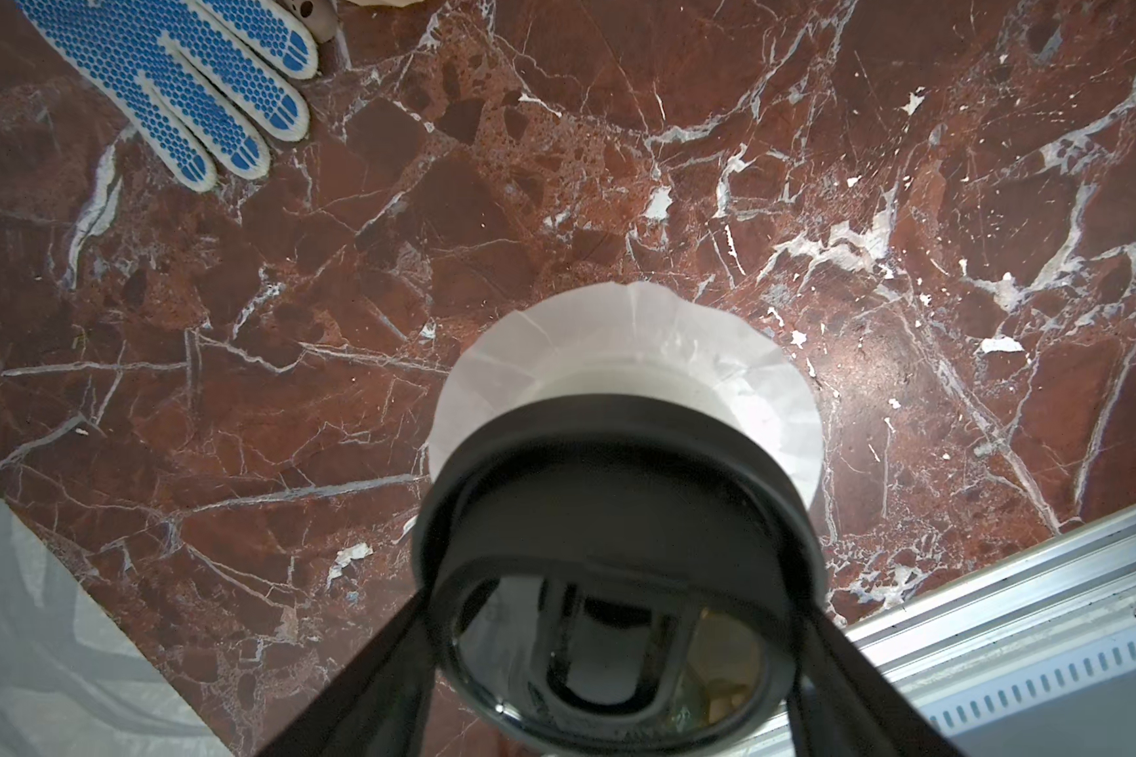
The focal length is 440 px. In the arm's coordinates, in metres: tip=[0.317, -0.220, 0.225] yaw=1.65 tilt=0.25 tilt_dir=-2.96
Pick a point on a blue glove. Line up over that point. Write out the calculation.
Blue glove: at (159, 33)
Where the gripper would land: (609, 368)
Error right in the image ~ -0.267 m
Error up in the image ~ 0.192 m
Image right, in the arm's axes = (cos(yaw), sin(yaw)) = (cos(1.65), sin(1.65)) = (-0.079, 0.997)
Image up, in the arm's axes = (-sin(yaw), cos(yaw)) = (-0.997, -0.079)
Move = error right * image right + error up * image up = -0.267 * (-0.079, 0.997) + 0.192 * (-0.997, -0.079) = (-0.170, -0.281) m
New position = tip + move = (0.317, -0.220) + (-0.170, -0.281) = (0.147, -0.501) m
Distance to move = sqrt((-0.170)**2 + (-0.281)**2) = 0.328 m
Already lined up (within 0.02 m)? 0.328 >= 0.02, so no
